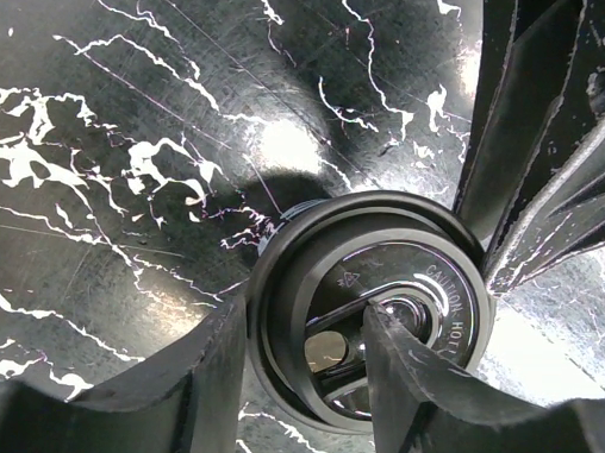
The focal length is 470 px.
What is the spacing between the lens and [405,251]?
0.14m

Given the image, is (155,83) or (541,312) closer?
(155,83)

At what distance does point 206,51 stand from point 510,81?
14.2 cm

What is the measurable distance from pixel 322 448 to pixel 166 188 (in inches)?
6.93

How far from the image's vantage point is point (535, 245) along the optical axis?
0.456 feet

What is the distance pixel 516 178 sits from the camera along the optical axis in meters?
0.16

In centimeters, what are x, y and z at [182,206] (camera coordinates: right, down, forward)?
(-5.9, -1.0, 23.1)

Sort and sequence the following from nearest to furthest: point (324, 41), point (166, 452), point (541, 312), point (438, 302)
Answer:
point (166, 452), point (438, 302), point (324, 41), point (541, 312)

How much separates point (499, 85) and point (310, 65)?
0.12 meters

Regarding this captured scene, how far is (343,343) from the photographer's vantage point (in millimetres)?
147

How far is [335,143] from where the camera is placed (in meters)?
0.24

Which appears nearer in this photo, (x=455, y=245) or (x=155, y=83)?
(x=455, y=245)

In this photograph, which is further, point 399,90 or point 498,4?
point 399,90

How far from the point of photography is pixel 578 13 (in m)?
0.12

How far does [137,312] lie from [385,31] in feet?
0.62

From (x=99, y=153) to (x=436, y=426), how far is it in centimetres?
20.1

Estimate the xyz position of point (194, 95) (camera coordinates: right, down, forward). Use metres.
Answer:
(-0.051, -0.061, 0.223)

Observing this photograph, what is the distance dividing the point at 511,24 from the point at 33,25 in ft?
0.63

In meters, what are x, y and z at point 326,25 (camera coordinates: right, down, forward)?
(0.012, -0.098, 0.231)

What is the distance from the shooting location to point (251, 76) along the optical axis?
0.23 metres

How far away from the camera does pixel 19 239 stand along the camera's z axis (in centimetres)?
21.7

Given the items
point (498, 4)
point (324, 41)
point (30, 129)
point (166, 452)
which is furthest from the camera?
point (324, 41)

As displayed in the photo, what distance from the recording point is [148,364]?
0.09m
